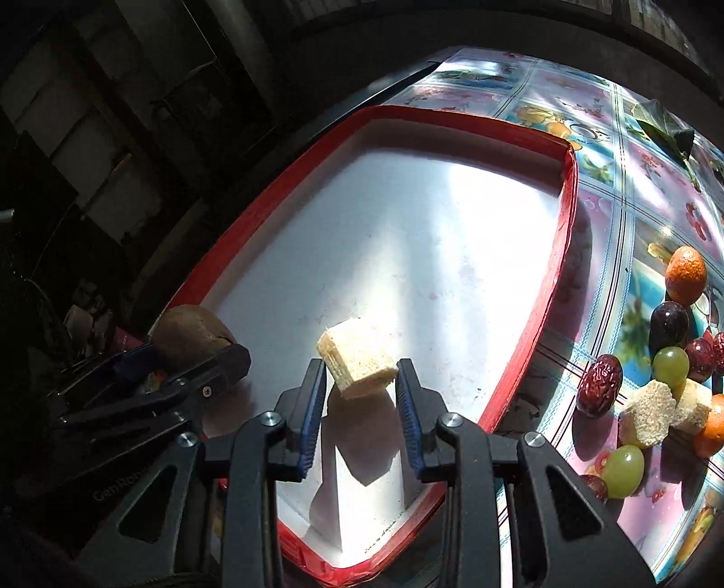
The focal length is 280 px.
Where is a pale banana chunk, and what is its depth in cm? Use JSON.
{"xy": [360, 366], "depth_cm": 10.6}
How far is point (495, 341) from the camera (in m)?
0.120
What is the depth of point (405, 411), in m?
0.088
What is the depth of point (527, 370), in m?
0.110
